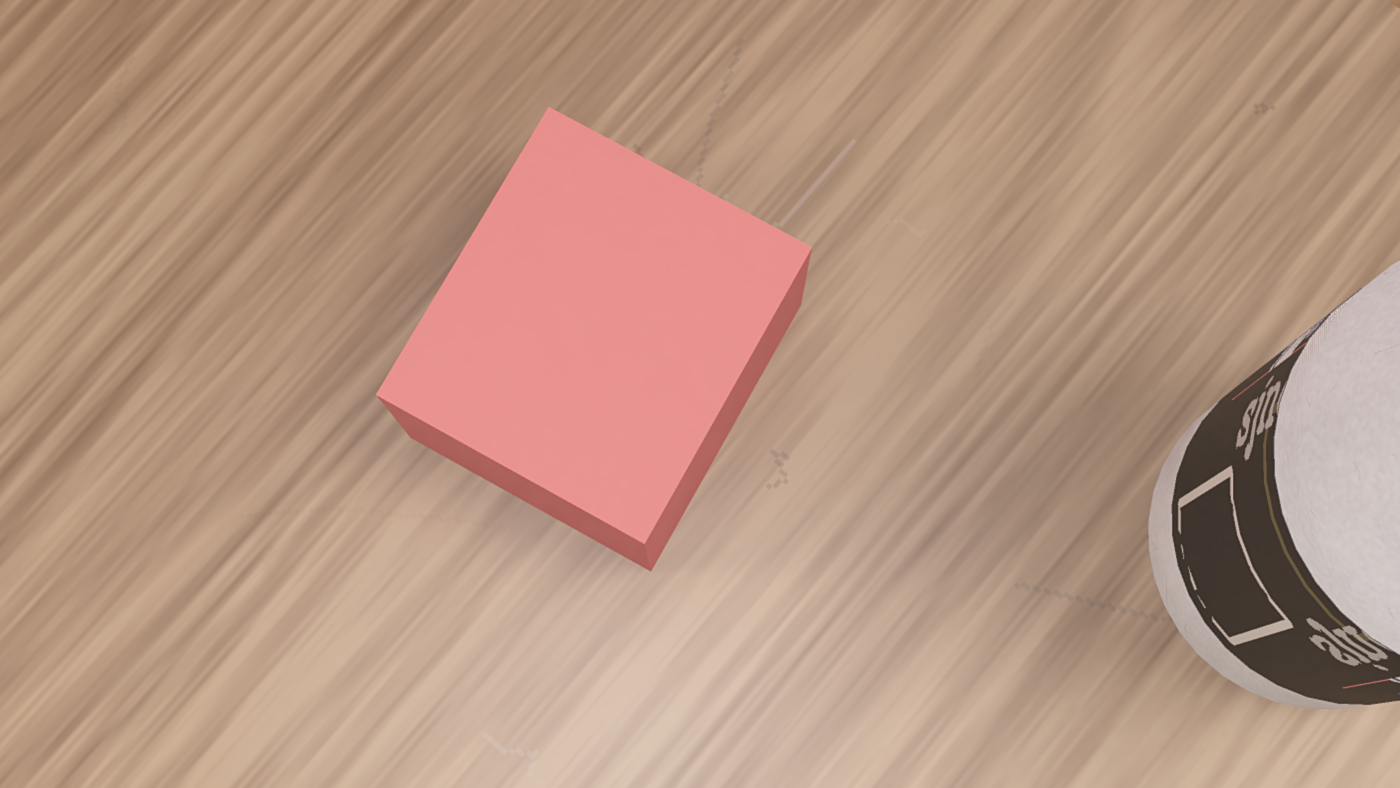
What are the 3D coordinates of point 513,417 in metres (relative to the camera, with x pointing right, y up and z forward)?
(-0.024, -0.003, 0.260)

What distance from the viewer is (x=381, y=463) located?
0.291 m

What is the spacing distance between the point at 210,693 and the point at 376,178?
78 mm

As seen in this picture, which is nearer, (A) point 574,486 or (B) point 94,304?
(A) point 574,486

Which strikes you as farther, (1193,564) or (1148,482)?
(1148,482)

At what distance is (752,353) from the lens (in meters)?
0.262

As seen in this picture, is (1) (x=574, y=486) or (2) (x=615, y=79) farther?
(2) (x=615, y=79)

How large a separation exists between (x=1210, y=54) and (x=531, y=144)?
10.6 centimetres

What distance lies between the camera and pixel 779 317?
272 millimetres

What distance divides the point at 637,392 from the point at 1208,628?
0.273 feet

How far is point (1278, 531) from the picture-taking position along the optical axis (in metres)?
0.226

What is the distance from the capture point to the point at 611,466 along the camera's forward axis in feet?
0.849

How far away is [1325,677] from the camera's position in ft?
0.818

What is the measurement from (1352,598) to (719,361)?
8.5 centimetres

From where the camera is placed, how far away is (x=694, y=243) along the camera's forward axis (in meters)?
0.265

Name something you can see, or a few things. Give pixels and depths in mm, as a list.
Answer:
- block (598, 337): 262 mm

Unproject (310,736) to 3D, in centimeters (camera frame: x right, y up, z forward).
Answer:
(-5.5, -4.8, 28.3)

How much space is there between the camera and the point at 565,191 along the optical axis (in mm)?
266
